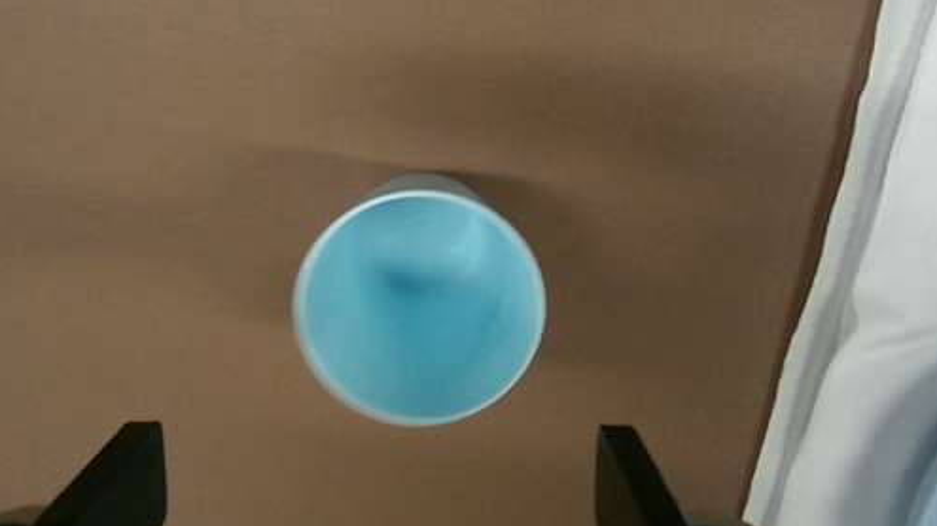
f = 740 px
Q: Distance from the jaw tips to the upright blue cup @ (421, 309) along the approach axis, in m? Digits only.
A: 0.141
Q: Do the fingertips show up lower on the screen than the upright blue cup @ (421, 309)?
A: yes
